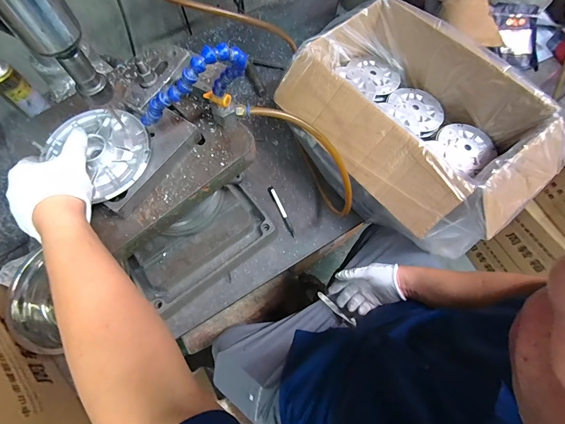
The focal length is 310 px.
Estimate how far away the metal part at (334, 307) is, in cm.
62.9
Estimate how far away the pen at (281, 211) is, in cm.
73.5
